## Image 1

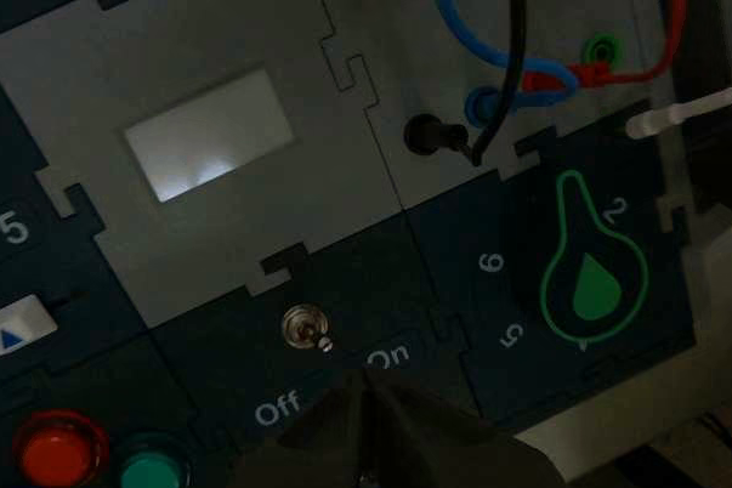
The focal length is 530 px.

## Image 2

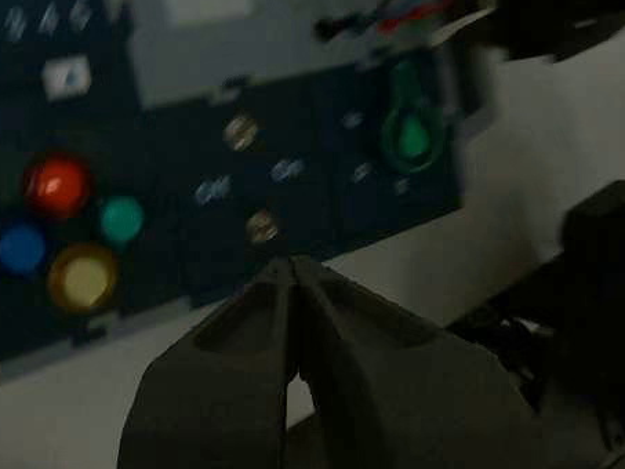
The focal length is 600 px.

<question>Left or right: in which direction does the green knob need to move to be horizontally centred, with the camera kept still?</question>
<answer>Right.</answer>
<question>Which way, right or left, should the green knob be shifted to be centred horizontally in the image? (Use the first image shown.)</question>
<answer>Left.</answer>
